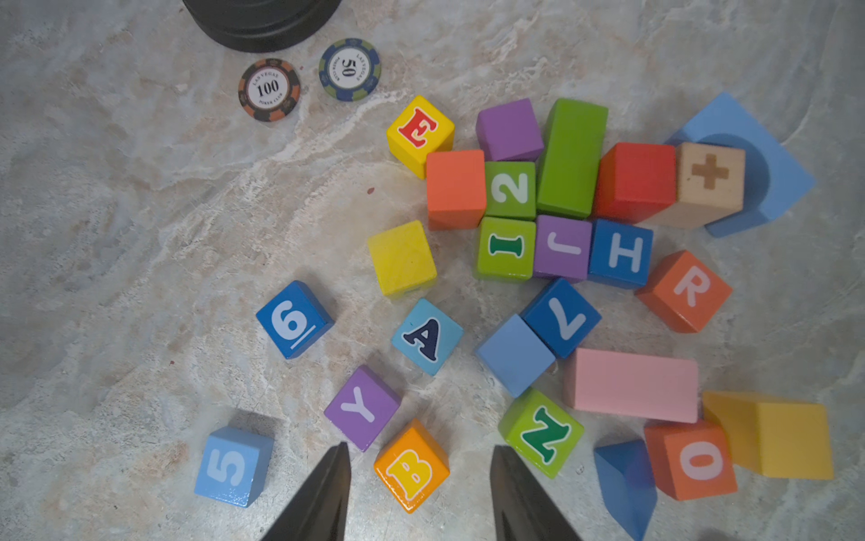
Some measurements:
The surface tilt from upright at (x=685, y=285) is 89 deg.
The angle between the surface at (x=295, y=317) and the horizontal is 2 deg.
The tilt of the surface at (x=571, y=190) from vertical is 89 deg.
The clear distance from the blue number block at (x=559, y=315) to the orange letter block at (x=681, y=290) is 1 inch.
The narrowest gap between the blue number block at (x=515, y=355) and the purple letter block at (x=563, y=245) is 1 inch.
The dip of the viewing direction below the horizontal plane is 80 deg.
